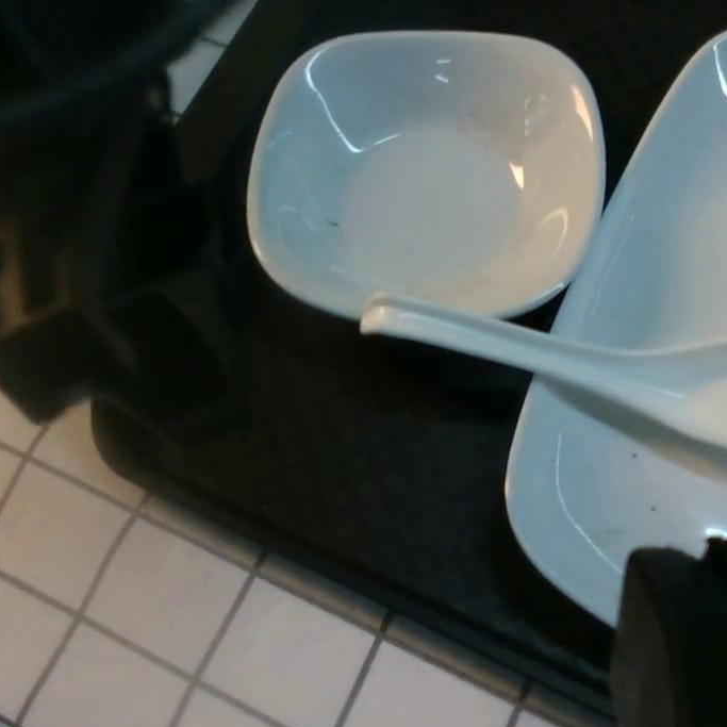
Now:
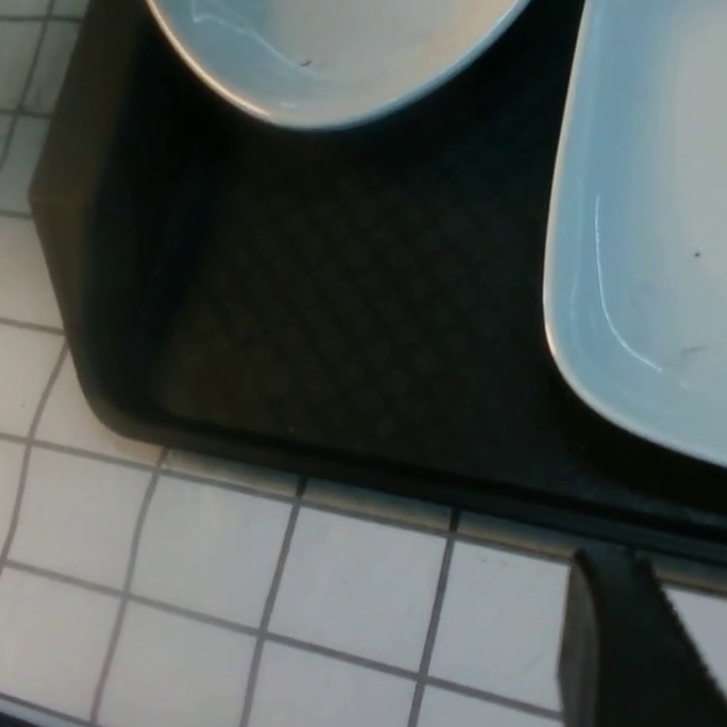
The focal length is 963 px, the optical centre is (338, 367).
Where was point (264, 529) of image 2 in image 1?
[219, 588]
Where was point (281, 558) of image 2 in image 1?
[228, 617]
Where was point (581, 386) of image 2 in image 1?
[521, 535]
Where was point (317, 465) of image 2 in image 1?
[281, 543]
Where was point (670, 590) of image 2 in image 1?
[552, 724]
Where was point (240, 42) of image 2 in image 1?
[306, 173]
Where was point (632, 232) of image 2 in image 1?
[588, 422]
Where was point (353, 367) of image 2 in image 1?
[333, 469]
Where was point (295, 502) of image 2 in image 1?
[252, 572]
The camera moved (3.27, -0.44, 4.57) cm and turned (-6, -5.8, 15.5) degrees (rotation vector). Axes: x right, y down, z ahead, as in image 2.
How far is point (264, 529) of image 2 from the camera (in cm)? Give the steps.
Same point in image 1: (219, 588)
Lens distortion: small
Without the rotation = (219, 588) rotated by (6, 5.8, -15.5) degrees = (366, 494)
Disparity in x = 366 - 264 = 102 px
Pixels from centre = 366 - 338 = 28 px
Depth = (focal length × move right - pixels from centre × move ahead) / disparity = (963 × 3.27 - 28 × 4.57) / 102 = (3149.01 - 127.96) / 102 = 3021.05 / 102 = 29.6 cm
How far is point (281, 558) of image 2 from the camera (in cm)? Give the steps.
Same point in image 1: (228, 617)
Lens distortion: small
Without the rotation = (228, 617) rotated by (6, 5.8, -15.5) degrees = (382, 519)
Disparity in x = 382 - 281 = 101 px
Pixels from centre = 382 - 338 = 44 px
Depth = (focal length × move right - pixels from centre × move ahead) / disparity = (963 × 3.27 - 44 × 4.57) / 101 = (3149.01 - 201.08) / 101 = 2947.93 / 101 = 29.2 cm
